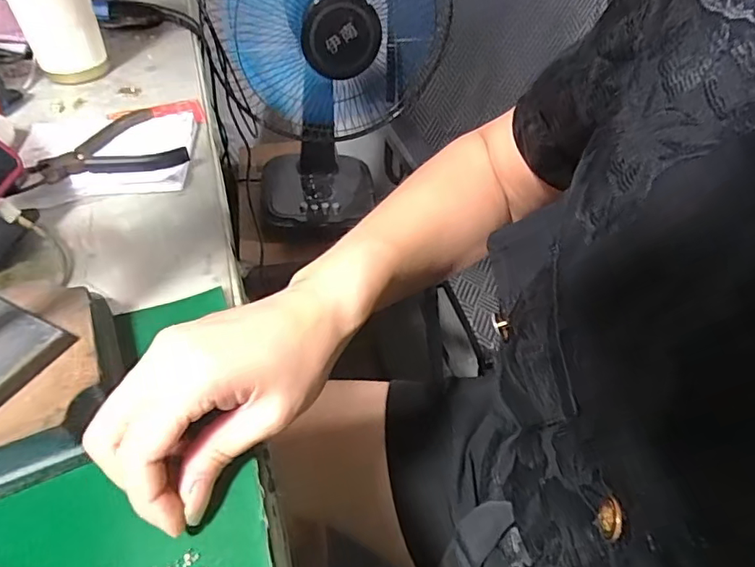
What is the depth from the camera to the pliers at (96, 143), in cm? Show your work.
Edge pixels: (17, 184), (190, 158)
True size parallel to the image plane ≈ 15.2 cm
Size in pixels = sqrt((190 - 17)^2 + (184 - 158)^2) = 175 px
Focal length ≈ 520 px
Distance from the camera = focal length * true size / size in pixels = 520 * 15.2 / 175 = 45.2 cm
